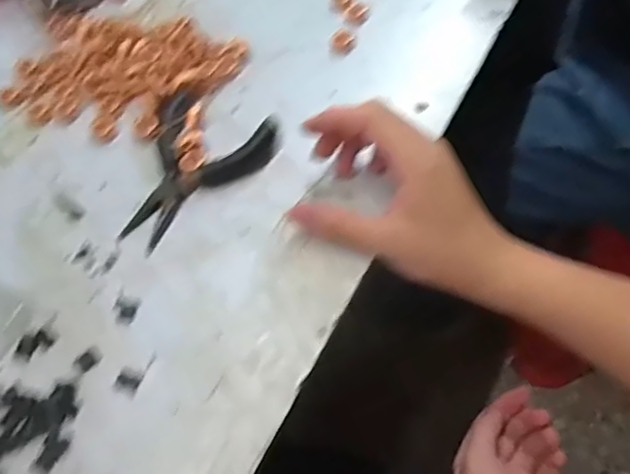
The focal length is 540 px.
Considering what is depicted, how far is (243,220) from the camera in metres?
0.351

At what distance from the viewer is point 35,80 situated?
0.414 metres

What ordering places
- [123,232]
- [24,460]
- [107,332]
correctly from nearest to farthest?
[24,460] < [107,332] < [123,232]

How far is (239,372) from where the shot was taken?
30.0 cm

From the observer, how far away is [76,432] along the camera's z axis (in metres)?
0.276

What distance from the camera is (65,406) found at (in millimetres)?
282

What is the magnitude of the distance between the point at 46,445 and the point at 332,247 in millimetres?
190

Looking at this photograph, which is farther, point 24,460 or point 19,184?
point 19,184

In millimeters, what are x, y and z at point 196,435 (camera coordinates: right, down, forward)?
(-61, 102, 279)

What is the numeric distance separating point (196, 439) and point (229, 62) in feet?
0.943

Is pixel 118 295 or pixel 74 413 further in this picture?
pixel 118 295

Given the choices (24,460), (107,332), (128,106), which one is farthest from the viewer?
(128,106)

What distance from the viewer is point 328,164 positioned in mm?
372

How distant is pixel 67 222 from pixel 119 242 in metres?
0.041

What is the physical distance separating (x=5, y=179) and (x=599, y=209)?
634mm

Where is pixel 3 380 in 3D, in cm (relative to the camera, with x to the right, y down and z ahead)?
(-17.2, 7.9, 28.9)

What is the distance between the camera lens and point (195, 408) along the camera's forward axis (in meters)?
0.287

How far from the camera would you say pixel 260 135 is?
379 mm

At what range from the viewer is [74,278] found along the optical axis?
1.068ft

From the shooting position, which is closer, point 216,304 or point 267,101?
point 216,304

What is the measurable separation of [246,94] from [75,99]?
0.131 meters

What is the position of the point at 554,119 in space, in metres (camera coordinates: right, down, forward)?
(0.272, -0.135, 0.637)

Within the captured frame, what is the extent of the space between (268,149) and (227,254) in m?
0.085
